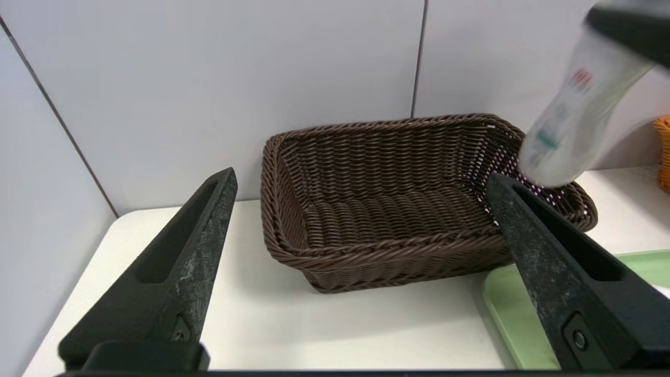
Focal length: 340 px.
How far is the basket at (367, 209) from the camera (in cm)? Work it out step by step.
True span ≈ 19.0 cm
Opposite edges: (418, 118), (436, 279)
Span in pixels = √((436 - 418)² + (279 - 118)²) = 162 px
Depth = focal length × true span / span in pixels = 340 × 19.0 / 162 = 39.9 cm
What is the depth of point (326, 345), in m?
0.31
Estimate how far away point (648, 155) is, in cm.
50.0
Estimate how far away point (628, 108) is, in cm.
44.6
